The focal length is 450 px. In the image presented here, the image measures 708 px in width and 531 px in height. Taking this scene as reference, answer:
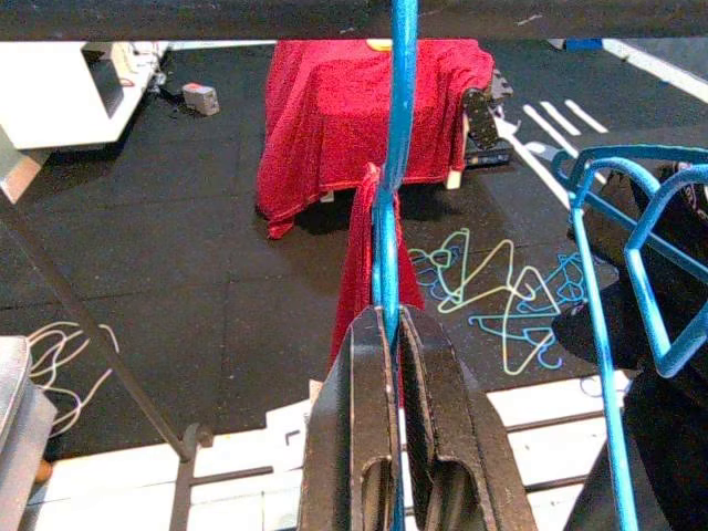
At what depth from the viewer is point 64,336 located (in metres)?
1.151

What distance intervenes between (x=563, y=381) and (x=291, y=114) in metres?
0.994

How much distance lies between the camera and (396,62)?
76 mm

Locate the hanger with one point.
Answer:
(399, 154)

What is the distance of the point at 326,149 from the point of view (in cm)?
122.2

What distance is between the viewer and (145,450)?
36.68 inches

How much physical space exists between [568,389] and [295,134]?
0.963 m

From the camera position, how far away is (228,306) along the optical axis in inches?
48.13

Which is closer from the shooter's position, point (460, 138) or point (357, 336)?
point (357, 336)

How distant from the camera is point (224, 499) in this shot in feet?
2.823

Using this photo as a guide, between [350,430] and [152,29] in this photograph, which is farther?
[152,29]

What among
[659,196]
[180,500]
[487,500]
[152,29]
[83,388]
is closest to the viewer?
[487,500]

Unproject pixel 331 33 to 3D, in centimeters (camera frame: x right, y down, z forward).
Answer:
(-0.6, -6.4, 12.8)

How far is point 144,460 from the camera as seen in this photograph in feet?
3.002

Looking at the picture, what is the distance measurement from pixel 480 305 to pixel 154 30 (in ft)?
3.891

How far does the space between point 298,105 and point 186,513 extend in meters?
1.006

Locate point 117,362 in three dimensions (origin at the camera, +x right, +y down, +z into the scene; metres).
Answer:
(-0.314, 0.140, 0.603)

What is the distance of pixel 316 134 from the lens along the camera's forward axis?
122.6 cm
